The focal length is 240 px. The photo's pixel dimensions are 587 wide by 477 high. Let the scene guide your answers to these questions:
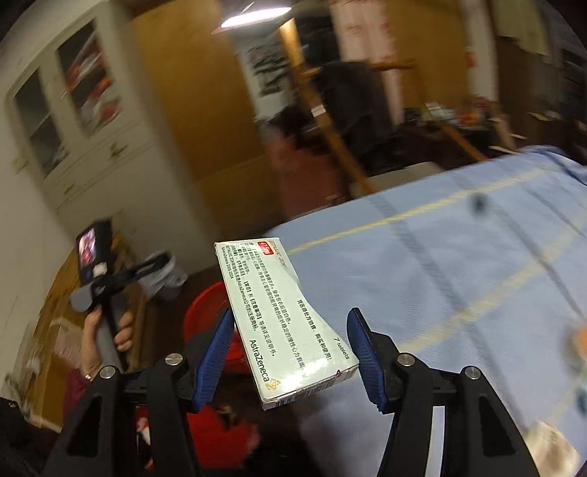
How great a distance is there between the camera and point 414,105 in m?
1.572

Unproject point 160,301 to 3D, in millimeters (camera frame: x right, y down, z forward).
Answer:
(-846, 387, 1316)

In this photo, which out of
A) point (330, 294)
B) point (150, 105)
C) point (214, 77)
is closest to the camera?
point (330, 294)

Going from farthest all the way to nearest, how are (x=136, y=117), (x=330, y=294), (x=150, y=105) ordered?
(x=150, y=105)
(x=136, y=117)
(x=330, y=294)

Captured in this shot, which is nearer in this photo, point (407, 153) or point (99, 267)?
point (99, 267)

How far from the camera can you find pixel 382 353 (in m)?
0.079

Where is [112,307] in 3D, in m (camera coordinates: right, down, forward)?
(-0.252, 0.091, 0.254)

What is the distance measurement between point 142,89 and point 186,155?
578 millimetres

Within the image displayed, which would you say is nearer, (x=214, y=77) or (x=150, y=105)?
(x=150, y=105)

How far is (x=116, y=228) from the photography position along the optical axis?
1.110 m

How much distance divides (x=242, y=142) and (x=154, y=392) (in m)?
1.603

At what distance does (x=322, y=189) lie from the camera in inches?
89.64

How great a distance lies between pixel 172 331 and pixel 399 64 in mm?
1692

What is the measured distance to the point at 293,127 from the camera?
3.530 metres

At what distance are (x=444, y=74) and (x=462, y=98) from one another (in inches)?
13.97

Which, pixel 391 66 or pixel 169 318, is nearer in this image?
pixel 391 66

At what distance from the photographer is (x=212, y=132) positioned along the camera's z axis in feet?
4.503

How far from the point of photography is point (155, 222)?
1195mm

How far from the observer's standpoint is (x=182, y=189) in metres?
1.194

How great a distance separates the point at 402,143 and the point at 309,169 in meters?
1.934

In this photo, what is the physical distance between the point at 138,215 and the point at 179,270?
1.347 ft

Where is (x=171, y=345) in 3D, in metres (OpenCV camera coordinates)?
(-0.642, 0.554, 1.057)

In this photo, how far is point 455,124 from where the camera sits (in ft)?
4.802
